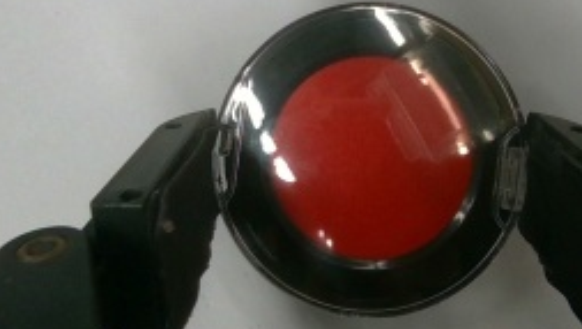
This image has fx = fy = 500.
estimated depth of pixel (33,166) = 0.134m.
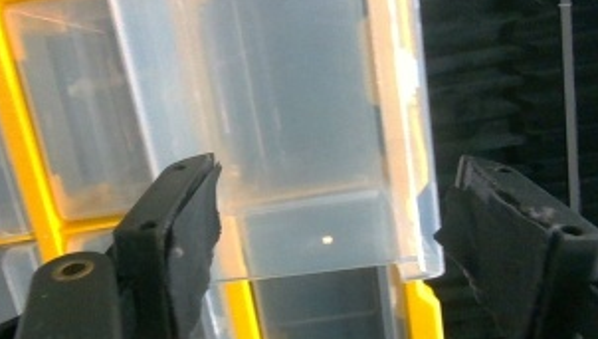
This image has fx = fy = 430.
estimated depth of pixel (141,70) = 0.196m.
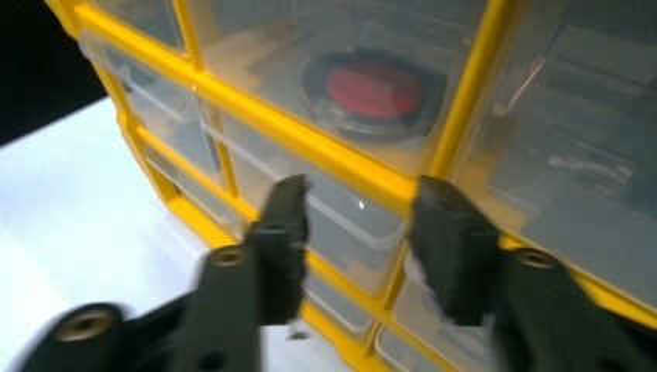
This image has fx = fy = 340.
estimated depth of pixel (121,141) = 0.441m.
